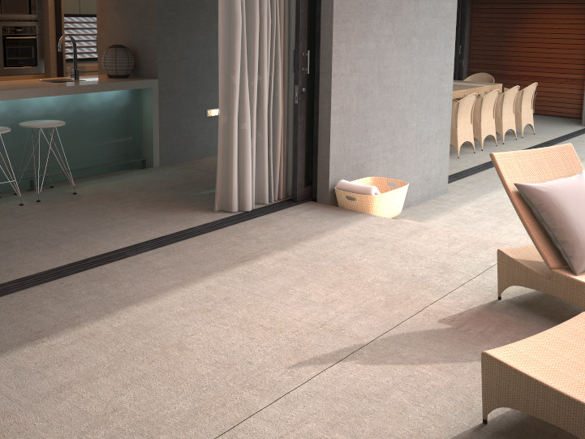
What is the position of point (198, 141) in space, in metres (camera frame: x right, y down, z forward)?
(-1.02, -0.85, 7.73)

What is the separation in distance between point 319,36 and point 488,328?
2.97 meters

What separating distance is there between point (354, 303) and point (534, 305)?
1004 mm

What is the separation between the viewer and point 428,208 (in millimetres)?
7192

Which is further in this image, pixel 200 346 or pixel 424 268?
pixel 424 268

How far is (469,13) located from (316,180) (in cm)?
1357

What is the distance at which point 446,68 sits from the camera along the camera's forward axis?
731 cm

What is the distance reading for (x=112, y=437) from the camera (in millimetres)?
2805

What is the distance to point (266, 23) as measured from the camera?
5.54 meters

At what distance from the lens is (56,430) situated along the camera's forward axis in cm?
284

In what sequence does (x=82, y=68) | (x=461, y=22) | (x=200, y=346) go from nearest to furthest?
(x=200, y=346), (x=82, y=68), (x=461, y=22)

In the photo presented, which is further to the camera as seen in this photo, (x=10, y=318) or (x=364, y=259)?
(x=364, y=259)

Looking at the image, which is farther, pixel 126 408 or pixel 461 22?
pixel 461 22

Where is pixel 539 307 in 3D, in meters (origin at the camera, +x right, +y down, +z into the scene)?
(1.37, 0.48, 4.06)

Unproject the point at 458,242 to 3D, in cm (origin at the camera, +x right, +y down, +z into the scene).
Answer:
(118, 16, 517)

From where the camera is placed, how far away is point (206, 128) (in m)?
7.79

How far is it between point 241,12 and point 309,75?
848mm

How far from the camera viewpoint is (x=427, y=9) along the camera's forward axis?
6785 mm

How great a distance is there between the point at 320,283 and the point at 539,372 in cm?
177

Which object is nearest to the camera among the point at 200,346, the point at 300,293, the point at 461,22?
the point at 200,346

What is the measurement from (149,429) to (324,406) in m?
0.70

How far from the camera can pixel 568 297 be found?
374 cm

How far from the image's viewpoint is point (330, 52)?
573 cm
